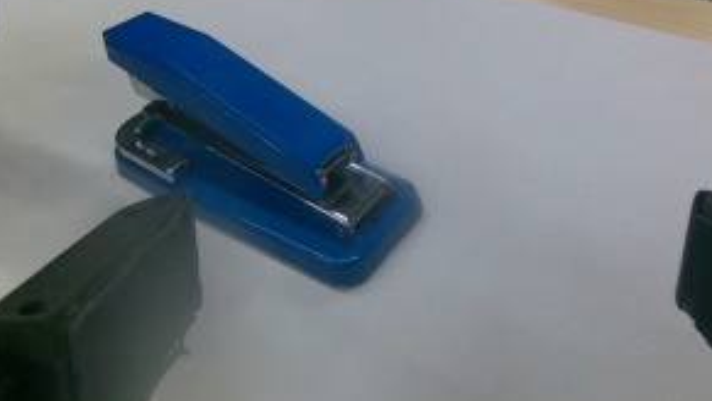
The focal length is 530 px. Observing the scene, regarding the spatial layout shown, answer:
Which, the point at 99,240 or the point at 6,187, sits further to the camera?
the point at 6,187

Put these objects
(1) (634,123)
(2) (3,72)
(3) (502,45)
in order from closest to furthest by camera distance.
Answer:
1. (1) (634,123)
2. (3) (502,45)
3. (2) (3,72)

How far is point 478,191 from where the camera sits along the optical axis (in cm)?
20.6

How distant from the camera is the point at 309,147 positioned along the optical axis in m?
0.176

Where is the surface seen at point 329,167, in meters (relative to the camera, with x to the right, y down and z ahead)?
(-0.009, -0.011, 0.177)

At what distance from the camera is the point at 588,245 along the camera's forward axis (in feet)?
0.597

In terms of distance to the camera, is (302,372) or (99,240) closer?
(99,240)

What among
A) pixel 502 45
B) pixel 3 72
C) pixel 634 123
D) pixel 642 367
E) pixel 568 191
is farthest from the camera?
pixel 3 72

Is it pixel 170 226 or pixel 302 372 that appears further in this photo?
pixel 302 372

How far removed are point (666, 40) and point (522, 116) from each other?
108 millimetres

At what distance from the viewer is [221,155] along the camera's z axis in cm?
20.3

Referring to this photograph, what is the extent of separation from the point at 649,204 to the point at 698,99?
80mm

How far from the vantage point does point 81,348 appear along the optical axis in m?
0.060

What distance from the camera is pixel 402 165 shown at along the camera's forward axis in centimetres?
22.2

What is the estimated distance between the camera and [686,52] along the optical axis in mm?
262

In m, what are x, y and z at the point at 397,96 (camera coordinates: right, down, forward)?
(0.021, -0.051, 0.258)

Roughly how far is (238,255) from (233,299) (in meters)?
0.019

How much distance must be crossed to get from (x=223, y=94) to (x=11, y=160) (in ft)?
0.431

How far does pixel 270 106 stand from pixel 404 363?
9.5 cm

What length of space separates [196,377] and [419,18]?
23.9cm

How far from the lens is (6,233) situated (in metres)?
0.216

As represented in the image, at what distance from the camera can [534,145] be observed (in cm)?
22.3

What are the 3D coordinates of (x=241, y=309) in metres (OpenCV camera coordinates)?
(-0.037, 0.036, 0.179)
